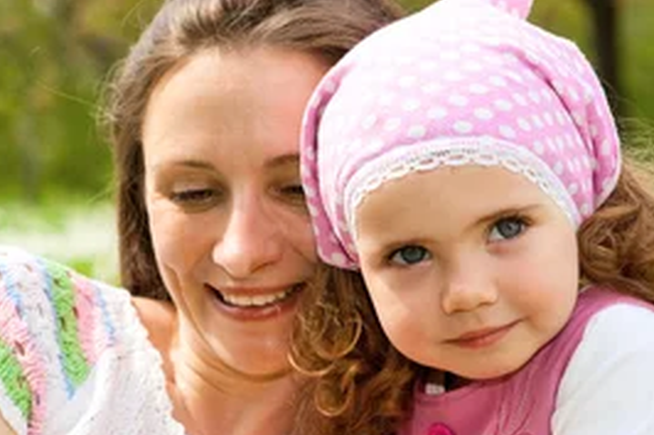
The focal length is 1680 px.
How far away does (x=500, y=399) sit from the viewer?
215 centimetres

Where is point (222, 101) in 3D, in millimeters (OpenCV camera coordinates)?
(-150, -166, 2402)

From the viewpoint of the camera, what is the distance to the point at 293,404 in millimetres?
2568

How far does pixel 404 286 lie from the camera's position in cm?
205

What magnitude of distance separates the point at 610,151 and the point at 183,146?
61 centimetres

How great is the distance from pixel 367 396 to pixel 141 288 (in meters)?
0.71

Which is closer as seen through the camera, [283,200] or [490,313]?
[490,313]

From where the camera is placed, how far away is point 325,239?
2.25 metres

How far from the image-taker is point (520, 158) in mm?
2016

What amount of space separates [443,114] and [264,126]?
1.47 ft

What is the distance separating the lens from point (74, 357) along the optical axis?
2.53 m

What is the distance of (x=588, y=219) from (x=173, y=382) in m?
0.71

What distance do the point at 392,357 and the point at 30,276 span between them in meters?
0.59

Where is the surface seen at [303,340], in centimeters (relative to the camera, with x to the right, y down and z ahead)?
(-3, 17, 235)

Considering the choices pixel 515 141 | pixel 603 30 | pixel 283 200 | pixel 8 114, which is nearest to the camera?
pixel 515 141

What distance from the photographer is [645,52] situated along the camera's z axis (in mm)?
32611

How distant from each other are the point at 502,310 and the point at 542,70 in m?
0.32

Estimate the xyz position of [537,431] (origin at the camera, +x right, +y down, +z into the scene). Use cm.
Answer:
(26, 26, 209)

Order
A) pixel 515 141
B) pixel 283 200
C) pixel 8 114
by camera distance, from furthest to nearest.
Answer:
pixel 8 114
pixel 283 200
pixel 515 141

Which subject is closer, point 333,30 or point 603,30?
point 333,30

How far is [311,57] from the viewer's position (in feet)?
8.09

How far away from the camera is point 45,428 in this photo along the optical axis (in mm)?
2456

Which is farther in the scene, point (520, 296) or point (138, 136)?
point (138, 136)
